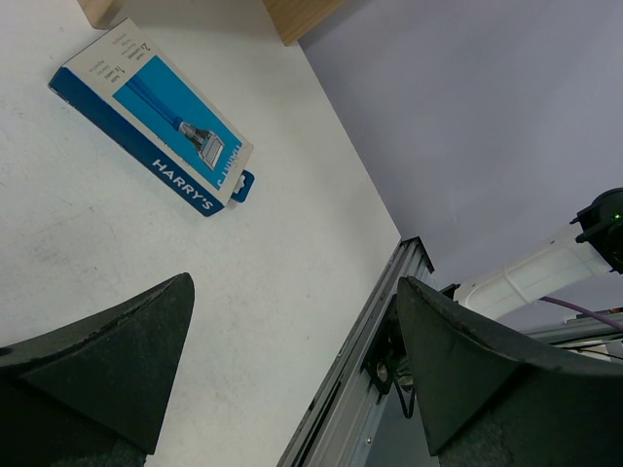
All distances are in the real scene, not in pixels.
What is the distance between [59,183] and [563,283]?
22.46 inches

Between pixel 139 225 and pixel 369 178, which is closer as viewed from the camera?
pixel 139 225

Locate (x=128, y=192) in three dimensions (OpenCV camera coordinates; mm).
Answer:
(-173, -44, 363)

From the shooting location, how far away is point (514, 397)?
64 mm

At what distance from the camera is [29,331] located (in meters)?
0.269

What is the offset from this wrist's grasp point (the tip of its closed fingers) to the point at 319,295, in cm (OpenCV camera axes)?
(2.0, 6.5, 40.0)

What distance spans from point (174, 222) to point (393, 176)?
22.88 inches

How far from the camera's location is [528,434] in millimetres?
62

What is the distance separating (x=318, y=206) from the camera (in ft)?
2.038

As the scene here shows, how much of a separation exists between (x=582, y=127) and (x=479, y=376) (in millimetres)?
774

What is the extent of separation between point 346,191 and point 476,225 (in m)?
0.318

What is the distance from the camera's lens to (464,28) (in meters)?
0.684

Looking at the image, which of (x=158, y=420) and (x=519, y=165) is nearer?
(x=158, y=420)

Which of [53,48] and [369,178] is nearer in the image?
[53,48]

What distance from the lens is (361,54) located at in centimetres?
78.0

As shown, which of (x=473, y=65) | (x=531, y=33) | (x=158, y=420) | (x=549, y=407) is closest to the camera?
(x=549, y=407)

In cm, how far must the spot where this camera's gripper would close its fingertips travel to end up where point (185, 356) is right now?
25.2

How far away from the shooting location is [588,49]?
0.622 meters

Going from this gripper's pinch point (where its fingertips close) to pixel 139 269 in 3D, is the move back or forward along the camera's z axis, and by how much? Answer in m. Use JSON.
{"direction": "forward", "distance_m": 0.199}

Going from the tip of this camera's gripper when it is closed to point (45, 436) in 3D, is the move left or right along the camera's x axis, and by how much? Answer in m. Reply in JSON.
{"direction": "left", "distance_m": 0.042}

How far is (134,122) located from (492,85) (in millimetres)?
634

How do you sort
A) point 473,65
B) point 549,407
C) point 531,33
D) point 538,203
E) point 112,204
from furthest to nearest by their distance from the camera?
1. point 538,203
2. point 473,65
3. point 531,33
4. point 112,204
5. point 549,407

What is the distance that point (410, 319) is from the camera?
0.428 ft

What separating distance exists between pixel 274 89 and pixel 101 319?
0.592m

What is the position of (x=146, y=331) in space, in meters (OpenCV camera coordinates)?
(-0.046, 0.026, 0.107)

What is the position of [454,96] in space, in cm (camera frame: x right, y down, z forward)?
(28.1, -27.4, 73.8)

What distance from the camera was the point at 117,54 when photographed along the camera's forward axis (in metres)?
0.363
